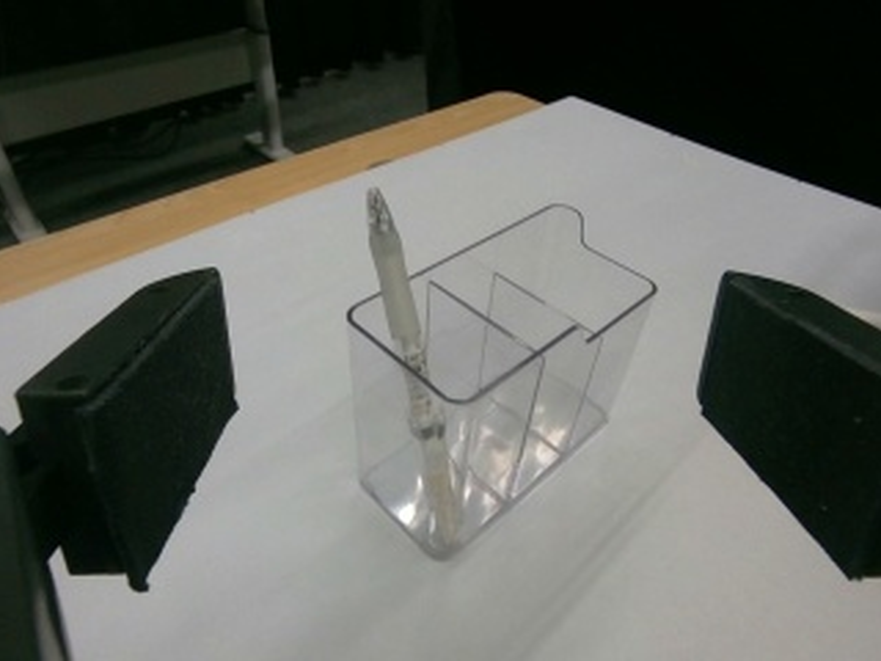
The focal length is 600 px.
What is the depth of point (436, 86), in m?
1.562
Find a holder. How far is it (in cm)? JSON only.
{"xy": [532, 307], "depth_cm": 26.3}
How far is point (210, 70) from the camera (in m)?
1.718
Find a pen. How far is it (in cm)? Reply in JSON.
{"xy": [425, 414], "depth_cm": 20.3}
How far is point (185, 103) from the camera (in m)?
2.123
